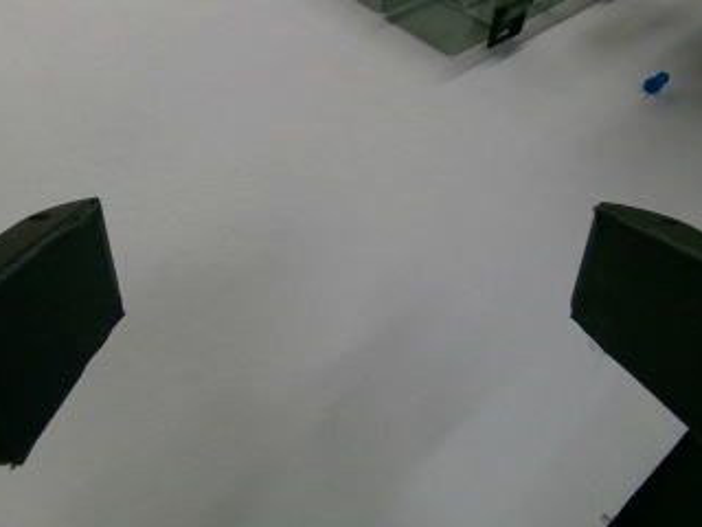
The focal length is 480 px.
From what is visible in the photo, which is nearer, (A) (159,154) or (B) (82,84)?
(A) (159,154)

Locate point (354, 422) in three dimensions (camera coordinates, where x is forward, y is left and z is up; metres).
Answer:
(0.157, -0.001, -0.052)

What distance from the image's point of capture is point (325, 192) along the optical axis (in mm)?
218

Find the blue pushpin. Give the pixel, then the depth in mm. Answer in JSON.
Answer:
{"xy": [654, 84], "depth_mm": 277}

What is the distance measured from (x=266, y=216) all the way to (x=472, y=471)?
127 mm

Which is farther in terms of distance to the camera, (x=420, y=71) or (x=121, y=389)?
(x=420, y=71)

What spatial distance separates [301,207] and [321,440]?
10.2cm

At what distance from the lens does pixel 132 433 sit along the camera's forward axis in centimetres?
14.8

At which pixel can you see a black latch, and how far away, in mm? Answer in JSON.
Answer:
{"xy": [505, 23], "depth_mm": 285}

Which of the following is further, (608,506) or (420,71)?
(420,71)

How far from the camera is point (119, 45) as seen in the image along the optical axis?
279mm

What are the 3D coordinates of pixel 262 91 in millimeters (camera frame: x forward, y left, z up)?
(261, 50, 96)

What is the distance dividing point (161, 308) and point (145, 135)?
105 mm

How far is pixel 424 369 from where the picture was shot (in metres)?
0.17

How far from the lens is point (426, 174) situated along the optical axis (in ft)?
0.76

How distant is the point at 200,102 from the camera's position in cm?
25.1

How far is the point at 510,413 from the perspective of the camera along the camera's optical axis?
164 millimetres

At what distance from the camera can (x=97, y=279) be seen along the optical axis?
8.2 centimetres

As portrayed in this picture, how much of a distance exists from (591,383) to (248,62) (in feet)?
0.78
